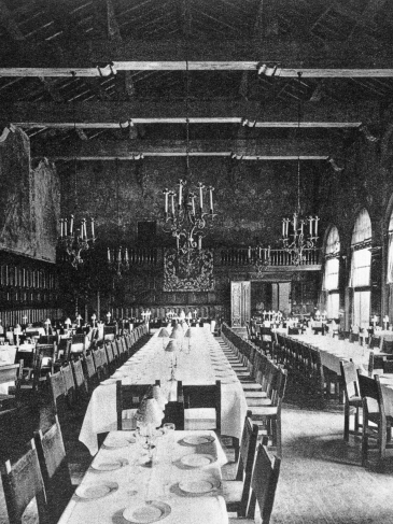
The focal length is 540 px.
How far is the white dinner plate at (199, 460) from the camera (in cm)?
267.0
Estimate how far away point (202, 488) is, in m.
2.34
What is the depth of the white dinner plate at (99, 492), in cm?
230.7
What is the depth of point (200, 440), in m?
3.00
